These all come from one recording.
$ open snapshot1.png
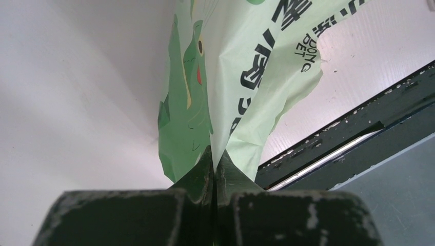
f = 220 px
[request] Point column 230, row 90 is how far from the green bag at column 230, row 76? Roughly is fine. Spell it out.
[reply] Six millimetres.
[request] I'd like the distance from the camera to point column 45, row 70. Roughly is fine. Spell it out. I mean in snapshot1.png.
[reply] Two hundred fifty-one millimetres.
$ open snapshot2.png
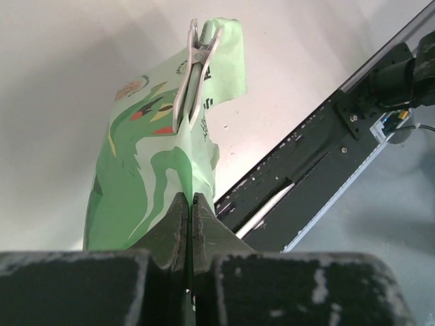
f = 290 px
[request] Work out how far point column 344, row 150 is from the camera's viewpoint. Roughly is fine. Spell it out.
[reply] Four hundred eighty-two millimetres.
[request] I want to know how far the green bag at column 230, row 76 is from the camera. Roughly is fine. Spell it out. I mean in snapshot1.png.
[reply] Ninety-nine millimetres.
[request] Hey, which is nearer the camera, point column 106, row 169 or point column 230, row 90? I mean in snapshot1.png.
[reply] Point column 230, row 90.
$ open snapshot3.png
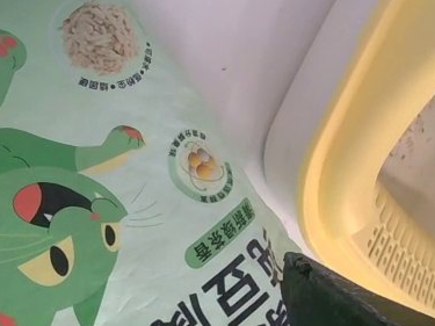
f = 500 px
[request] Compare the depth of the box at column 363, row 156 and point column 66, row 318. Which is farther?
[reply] The box at column 363, row 156.
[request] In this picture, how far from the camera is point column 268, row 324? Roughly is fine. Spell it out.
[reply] Two hundred thirty-seven millimetres.
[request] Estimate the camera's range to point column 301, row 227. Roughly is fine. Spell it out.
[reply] Three hundred forty-three millimetres.
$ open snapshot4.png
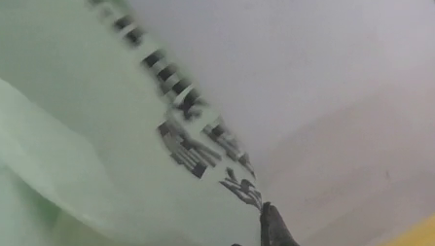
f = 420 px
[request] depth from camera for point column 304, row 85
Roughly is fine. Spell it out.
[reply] Three hundred ninety-nine millimetres.
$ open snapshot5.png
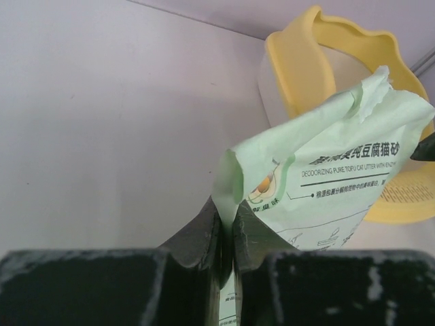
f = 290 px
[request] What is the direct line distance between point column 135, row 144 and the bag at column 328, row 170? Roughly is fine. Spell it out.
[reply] Two hundred fifty-eight millimetres.
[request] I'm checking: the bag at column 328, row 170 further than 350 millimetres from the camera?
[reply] No.
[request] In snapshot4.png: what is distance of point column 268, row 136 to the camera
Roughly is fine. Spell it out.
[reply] Three hundred seventy-four millimetres.
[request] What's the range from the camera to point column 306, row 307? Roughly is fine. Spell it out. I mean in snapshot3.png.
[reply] One hundred twenty-nine millimetres.
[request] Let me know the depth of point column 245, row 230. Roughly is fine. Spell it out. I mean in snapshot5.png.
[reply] Ninety-three millimetres.
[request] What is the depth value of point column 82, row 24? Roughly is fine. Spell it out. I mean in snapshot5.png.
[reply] Four hundred fifty-four millimetres.
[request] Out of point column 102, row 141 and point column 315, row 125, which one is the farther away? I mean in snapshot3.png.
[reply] Point column 315, row 125.
